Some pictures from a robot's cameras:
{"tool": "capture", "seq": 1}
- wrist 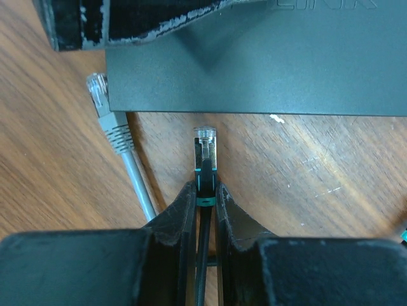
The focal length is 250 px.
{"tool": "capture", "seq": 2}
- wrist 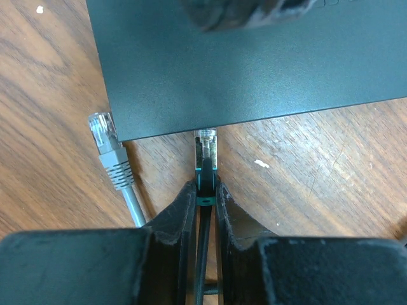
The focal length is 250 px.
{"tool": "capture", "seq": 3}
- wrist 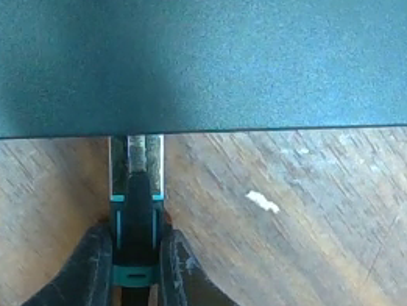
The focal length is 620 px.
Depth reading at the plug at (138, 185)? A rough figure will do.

Approximately 134 mm

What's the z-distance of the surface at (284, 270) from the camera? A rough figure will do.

Approximately 158 mm

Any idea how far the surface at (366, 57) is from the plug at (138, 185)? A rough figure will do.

Approximately 53 mm

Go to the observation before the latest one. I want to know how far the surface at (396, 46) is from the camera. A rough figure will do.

Approximately 108 mm

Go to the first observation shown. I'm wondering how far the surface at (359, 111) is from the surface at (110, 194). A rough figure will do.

Approximately 146 mm

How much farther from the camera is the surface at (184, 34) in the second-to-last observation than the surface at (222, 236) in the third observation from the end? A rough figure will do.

24 mm

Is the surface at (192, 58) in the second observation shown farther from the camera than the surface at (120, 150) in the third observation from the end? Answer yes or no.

No

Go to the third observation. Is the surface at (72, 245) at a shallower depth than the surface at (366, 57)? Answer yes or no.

No

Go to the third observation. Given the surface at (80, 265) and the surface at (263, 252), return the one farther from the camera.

The surface at (263, 252)

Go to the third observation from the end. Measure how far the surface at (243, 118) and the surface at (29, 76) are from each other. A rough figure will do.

Approximately 127 mm

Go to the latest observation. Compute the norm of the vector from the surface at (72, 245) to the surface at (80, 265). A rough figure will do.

Approximately 38 mm

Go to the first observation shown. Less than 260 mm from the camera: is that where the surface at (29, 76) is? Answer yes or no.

Yes

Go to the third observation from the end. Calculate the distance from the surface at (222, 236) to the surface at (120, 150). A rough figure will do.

Approximately 82 mm

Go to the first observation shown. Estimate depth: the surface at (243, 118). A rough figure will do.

Approximately 142 mm

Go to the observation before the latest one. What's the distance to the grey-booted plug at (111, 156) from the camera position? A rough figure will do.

Approximately 139 mm

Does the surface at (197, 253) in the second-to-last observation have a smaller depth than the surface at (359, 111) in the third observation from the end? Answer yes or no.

No

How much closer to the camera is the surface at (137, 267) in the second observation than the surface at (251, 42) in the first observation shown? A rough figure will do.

73 mm

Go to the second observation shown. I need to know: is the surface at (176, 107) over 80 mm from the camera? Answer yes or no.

Yes

